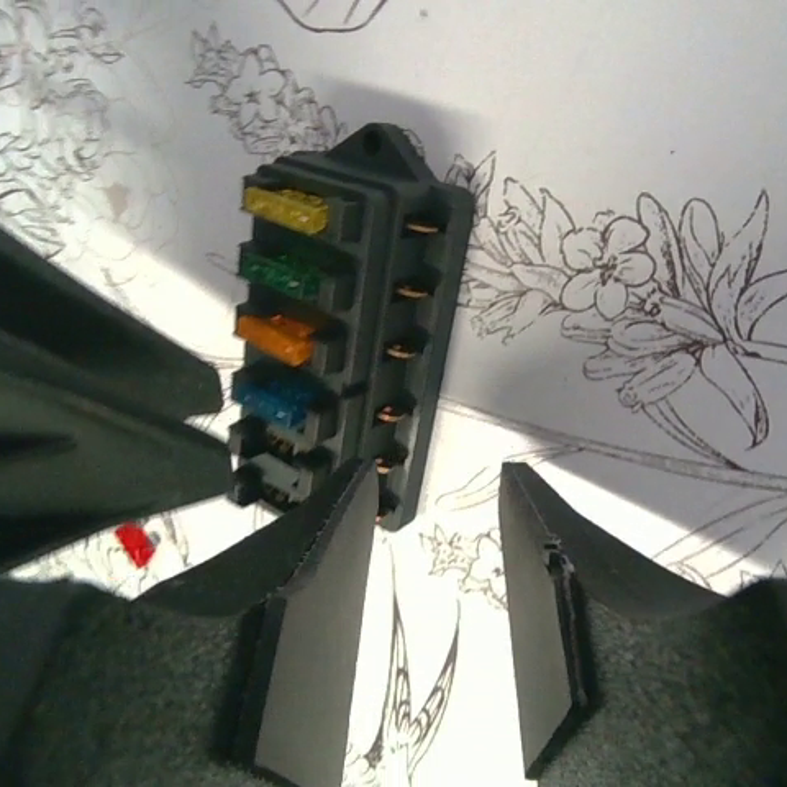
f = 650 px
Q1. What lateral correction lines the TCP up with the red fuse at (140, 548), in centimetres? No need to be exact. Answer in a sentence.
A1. The left/right gap between the gripper fingers and the red fuse at (140, 548) measures 12 cm to the left.

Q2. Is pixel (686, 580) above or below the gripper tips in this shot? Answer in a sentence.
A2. Pixel (686, 580) appears below the gripper tips in the shot.

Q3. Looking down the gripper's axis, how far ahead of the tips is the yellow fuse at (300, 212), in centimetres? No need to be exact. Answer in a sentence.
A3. Projected onto the approach axis, the distance from the fingertips to the yellow fuse at (300, 212) comes to 3 cm.

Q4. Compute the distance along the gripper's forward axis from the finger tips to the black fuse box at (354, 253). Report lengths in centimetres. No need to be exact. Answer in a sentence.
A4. The axial distance from the jaws to the black fuse box at (354, 253) is 3 cm.

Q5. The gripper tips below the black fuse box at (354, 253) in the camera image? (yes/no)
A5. Yes.

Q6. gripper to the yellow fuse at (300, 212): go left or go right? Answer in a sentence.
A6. From the hand's current position, the yellow fuse at (300, 212) is to the left.

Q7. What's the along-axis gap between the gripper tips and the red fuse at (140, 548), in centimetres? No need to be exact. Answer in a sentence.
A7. Moving straight along its axis, the tool tip reaches the level of the red fuse at (140, 548) after 4 cm.

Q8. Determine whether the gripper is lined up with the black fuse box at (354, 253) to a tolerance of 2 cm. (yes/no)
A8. No

